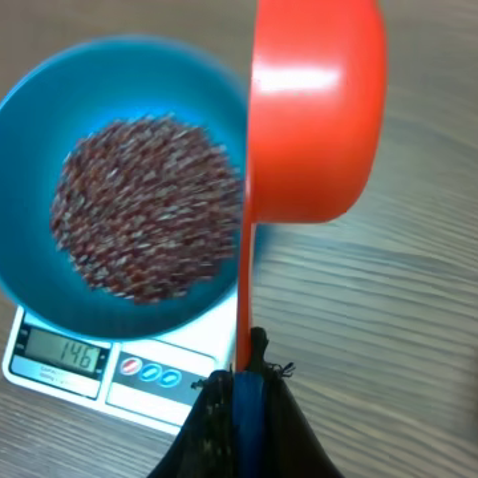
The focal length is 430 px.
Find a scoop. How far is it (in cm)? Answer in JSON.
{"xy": [319, 48], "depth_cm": 9.7}
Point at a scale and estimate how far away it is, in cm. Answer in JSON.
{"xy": [126, 379], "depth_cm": 30.2}
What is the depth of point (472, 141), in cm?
34.1
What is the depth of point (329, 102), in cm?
9.7
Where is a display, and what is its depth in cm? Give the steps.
Position in the image: (53, 349)
Opposite edges: (29, 341), (96, 362)
Apparent size = √((96 - 29)² + (362 - 341)²) = 70 px
Real size ≈ 5.0 cm
Distance from the camera = focal length · real size / apparent size = 430 · 5.0 / 70 = 30.7 cm
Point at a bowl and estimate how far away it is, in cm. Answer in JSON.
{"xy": [121, 77], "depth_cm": 26.2}
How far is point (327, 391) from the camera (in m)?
0.319
